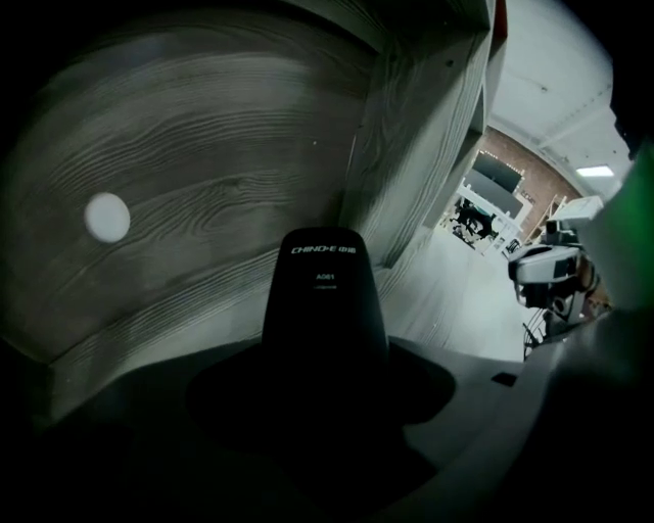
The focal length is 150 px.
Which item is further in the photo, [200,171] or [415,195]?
[415,195]

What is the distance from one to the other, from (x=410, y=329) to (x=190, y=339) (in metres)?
0.242

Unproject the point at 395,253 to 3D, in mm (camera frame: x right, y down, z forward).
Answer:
(103, -12, 214)

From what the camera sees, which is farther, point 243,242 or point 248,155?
point 243,242

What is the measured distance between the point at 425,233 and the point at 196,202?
1.391 ft

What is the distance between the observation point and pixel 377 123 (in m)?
0.148

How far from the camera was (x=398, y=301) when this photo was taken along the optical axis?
0.622ft

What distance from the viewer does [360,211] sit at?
227 millimetres

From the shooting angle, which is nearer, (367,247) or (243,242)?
(243,242)

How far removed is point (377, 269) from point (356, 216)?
0.293ft

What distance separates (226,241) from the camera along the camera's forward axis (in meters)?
0.169

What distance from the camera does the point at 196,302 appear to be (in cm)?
14.3

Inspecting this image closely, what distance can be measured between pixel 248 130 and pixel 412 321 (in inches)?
10.81

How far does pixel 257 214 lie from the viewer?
175 millimetres

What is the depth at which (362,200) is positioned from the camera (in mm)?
217

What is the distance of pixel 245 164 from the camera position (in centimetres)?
13.1

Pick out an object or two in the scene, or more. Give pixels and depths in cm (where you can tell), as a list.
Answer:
- black telephone handset [326,307]: 9.2 cm
- white round cap [107,217]

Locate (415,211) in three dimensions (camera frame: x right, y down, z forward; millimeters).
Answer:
(110, -61, 169)
